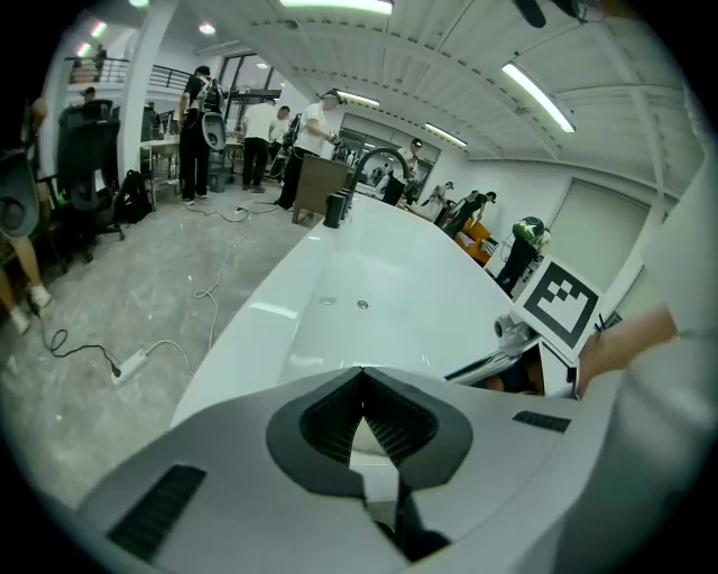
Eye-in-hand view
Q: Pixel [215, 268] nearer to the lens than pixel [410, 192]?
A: yes
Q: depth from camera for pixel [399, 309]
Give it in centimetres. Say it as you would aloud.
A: ninety-nine centimetres
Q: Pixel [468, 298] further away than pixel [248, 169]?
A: no
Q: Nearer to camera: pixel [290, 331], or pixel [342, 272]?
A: pixel [290, 331]
